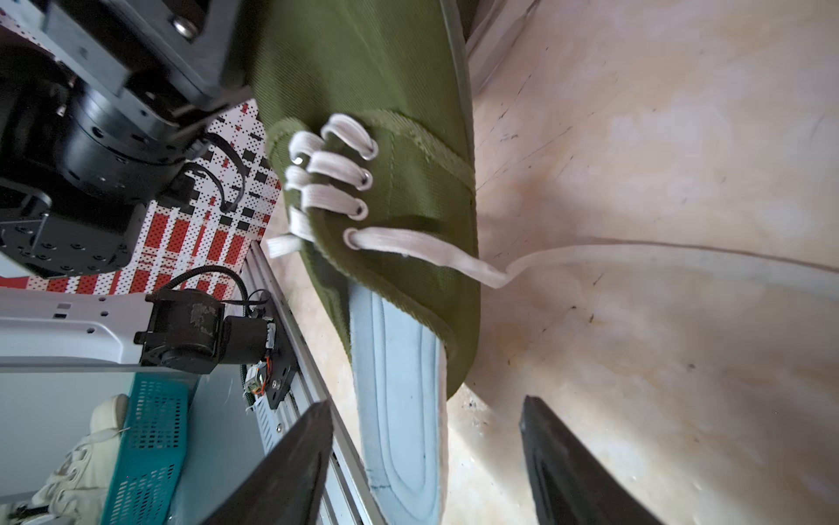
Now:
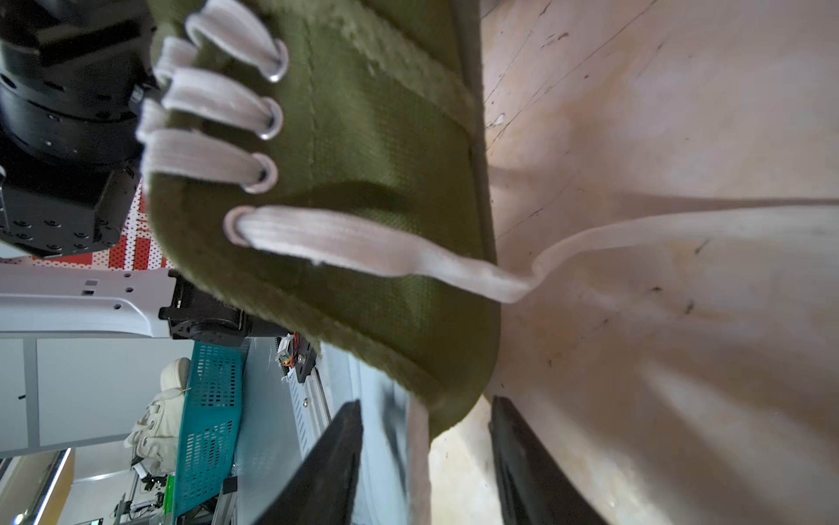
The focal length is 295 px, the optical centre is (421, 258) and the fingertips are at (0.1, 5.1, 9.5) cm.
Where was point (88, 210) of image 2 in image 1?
[117, 235]
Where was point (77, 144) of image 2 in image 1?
[128, 181]
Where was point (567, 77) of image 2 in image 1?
[517, 165]
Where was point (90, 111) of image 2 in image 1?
[155, 157]
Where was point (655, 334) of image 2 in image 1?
[573, 336]
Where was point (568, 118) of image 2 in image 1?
[518, 193]
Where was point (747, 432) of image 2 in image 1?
[621, 391]
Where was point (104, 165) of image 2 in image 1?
[137, 199]
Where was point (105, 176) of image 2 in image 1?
[132, 208]
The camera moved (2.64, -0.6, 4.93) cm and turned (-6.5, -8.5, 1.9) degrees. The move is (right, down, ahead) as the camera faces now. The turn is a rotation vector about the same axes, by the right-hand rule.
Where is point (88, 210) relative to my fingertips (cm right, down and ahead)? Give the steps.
Same point in image 1: (117, 235)
Lens distortion: small
Corrected for the turn = (117, 235) rotated by (6.5, 8.5, -1.9) degrees = (192, 214)
Disparity in x = 192 - 88 = 104 px
Pixels from centre = 192 - 421 = -229 px
Depth = (focal length * move right - pixels from centre * move ahead) / disparity = (295 * 2.64 - (-229) * 4.93) / 104 = (778.8 - (-1128.97)) / 104 = 1907.77 / 104 = 18.3 cm
Right of the camera ~ -20.8 cm
Down from the camera ~ -2.8 cm
From the fingertips = (right, down, depth) - fingertips = (-20.8, -2.8, 18.3) - (0.1, 5.1, 9.5) = (-20.9, -7.9, 8.8) cm
Would closing now pinch that exact spot? no
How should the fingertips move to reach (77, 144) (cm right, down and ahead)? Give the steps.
Same point in image 1: (128, 181)
Lens distortion: small
Corrected for the turn = (128, 181) rotated by (6.5, 8.5, -1.9) degrees = (194, 164)
Disparity in x = 194 - 77 = 117 px
Pixels from centre = 194 - 421 = -227 px
Depth = (focal length * move right - pixels from centre * move ahead) / disparity = (295 * 2.64 - (-227) * 4.93) / 117 = (778.8 - (-1119.11)) / 117 = 1897.91 / 117 = 16.2 cm
Right of the camera ~ -19.0 cm
Down from the camera ~ -5.8 cm
From the fingertips = (right, down, depth) - fingertips = (-19.0, -5.8, 16.2) - (0.1, 5.1, 9.5) = (-19.1, -10.9, 6.7) cm
Would closing now pinch that exact spot? no
